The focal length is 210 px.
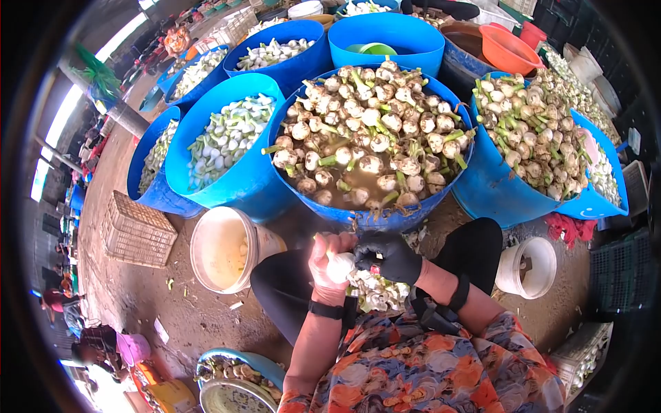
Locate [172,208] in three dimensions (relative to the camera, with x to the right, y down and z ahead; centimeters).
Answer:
(-88.7, -0.4, 82.0)

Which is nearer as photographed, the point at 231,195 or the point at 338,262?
the point at 338,262

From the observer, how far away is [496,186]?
52.3 centimetres

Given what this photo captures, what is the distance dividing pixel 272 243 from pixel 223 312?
0.531 meters

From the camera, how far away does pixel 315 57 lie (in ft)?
2.436

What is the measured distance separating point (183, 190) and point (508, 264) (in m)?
1.297

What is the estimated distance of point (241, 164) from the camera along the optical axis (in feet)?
1.788

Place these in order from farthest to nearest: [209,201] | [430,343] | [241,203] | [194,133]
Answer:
[194,133] > [241,203] > [209,201] > [430,343]

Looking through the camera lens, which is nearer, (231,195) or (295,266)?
(295,266)

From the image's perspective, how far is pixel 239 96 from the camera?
0.797 m

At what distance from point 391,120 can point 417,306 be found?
47.3cm

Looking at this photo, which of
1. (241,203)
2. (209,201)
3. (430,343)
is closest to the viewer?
(430,343)

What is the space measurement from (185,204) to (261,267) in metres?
0.790

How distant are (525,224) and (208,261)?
4.625ft

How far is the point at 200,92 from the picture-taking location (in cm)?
79.9

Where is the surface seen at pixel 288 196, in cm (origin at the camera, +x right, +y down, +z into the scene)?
(-22.8, -5.3, 83.5)

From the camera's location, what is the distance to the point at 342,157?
545 millimetres

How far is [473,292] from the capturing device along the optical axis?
28.7cm

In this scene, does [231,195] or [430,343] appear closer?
[430,343]

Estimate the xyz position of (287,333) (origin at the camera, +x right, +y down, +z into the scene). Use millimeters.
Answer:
(-133, 291, 419)

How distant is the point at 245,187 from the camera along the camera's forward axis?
2.056 feet

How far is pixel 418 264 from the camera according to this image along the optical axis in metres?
0.302

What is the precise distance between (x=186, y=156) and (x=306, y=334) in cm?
87.5
